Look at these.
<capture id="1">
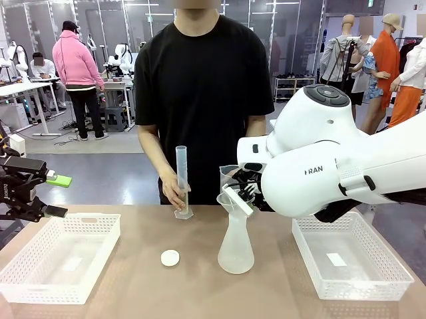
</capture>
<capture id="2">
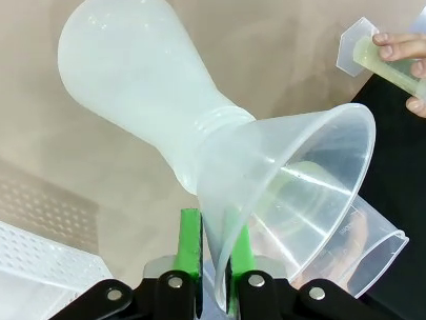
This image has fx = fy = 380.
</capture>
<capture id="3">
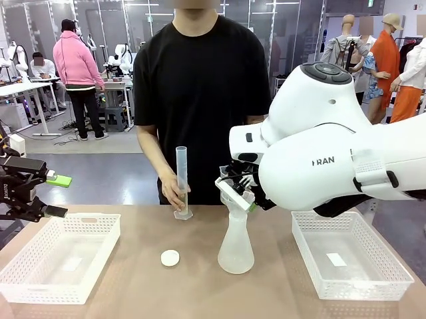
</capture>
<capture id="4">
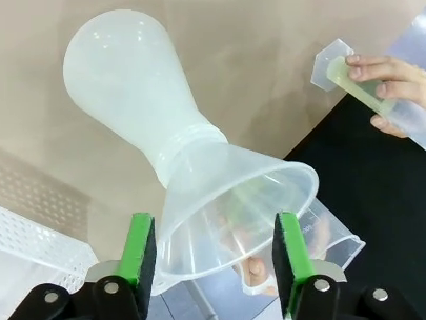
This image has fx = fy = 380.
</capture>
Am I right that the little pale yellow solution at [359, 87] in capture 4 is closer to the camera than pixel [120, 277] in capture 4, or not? no
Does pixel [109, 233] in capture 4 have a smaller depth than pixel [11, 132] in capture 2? no
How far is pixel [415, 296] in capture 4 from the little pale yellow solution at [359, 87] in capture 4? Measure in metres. about 0.272 m
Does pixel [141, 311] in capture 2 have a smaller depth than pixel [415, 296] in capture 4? yes
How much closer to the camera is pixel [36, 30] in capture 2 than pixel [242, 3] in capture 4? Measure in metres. 0.118 m
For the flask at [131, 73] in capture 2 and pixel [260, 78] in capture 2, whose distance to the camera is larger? pixel [260, 78] in capture 2
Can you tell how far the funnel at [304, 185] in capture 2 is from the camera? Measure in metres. about 0.180 m
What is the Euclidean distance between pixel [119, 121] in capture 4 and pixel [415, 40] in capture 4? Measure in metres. about 2.527 m
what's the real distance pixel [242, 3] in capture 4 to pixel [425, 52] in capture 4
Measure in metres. about 2.540 m
